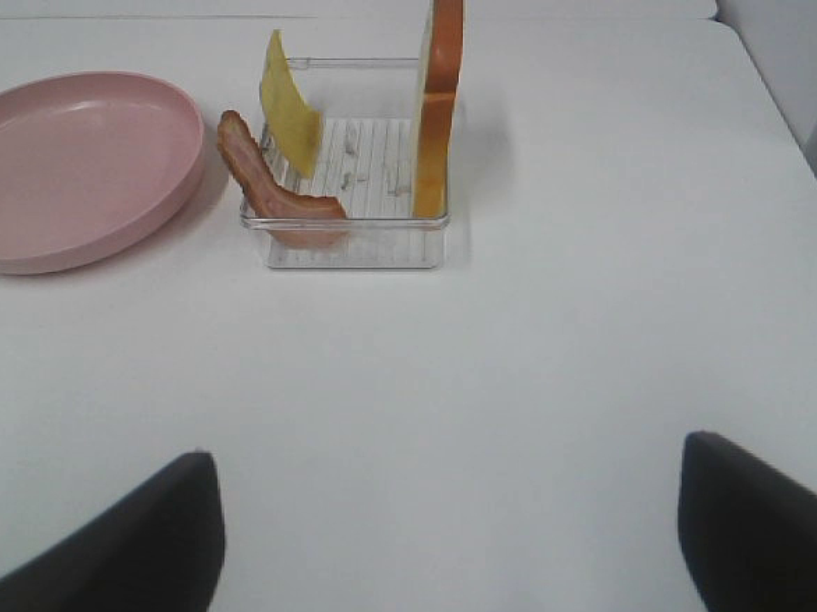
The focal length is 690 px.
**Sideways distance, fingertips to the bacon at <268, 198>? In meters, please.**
Left 0.105 meters

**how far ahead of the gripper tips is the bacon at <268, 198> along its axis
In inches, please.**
13.7 inches

